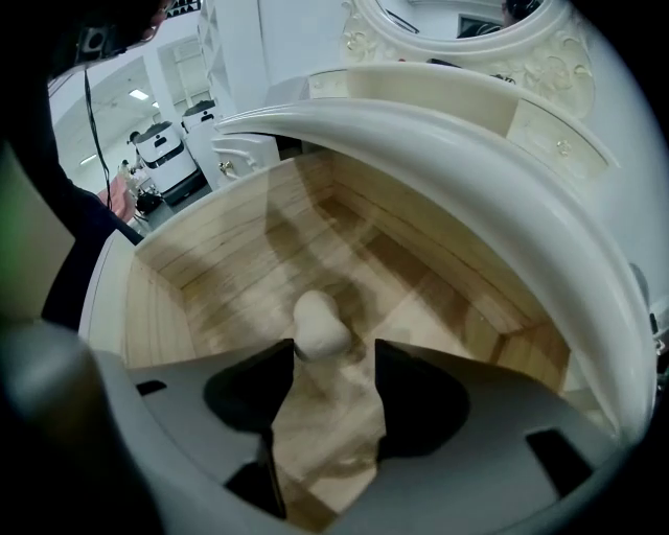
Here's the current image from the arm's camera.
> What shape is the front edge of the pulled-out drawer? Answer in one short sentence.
The drawer's front edge is curved like an arc.
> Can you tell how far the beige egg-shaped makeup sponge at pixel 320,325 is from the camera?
10.3 centimetres from the camera.
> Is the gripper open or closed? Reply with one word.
Open
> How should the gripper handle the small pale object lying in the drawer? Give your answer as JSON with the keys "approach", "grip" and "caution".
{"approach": "Move in from above with one jaw on each side of the object", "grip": "Close gently, since it may be soft", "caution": "Avoid bumping the drawer's wooden sides"}
